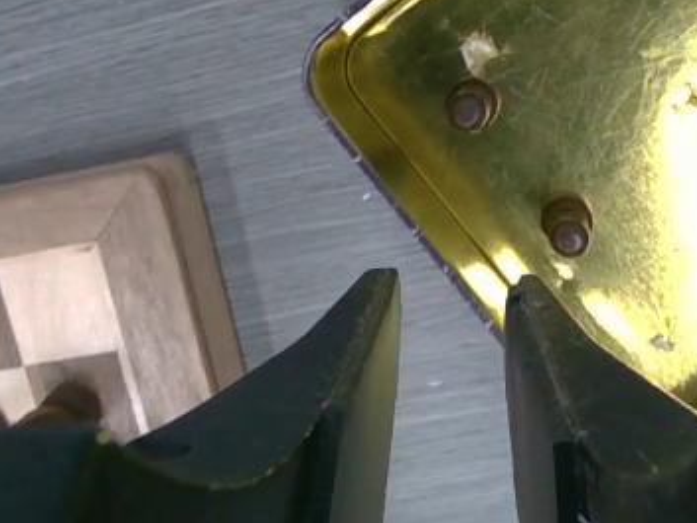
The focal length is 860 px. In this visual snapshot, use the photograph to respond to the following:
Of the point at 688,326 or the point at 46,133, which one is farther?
the point at 46,133

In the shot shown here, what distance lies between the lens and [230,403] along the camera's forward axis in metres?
0.092

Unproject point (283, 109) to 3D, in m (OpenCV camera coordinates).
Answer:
(-0.019, -0.046, 0.260)

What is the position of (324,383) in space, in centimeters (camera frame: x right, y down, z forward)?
(-0.2, 1.3, 9.5)

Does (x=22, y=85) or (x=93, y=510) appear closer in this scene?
(x=93, y=510)

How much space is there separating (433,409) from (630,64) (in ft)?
0.409

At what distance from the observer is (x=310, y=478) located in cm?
7.0

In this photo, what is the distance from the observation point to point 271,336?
0.925 feet

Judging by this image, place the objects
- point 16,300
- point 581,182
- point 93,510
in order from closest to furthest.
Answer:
point 93,510, point 581,182, point 16,300

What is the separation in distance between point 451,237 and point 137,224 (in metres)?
0.091

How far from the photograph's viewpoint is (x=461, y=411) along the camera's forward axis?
0.907ft

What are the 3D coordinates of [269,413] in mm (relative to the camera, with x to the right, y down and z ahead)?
(-7, 15, 88)

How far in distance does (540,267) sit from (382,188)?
0.241ft

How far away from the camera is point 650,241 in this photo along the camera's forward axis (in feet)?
0.807

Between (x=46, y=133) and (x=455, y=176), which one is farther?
(x=46, y=133)

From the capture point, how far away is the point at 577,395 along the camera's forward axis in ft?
0.288

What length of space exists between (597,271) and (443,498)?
9.2 cm

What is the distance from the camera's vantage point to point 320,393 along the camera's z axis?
9.2 centimetres

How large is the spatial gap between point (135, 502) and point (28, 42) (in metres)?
0.255

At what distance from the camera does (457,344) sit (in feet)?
0.887

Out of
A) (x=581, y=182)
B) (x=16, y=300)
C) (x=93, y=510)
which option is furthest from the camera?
(x=16, y=300)

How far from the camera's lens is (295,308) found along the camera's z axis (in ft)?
0.911

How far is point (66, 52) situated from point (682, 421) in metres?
0.236
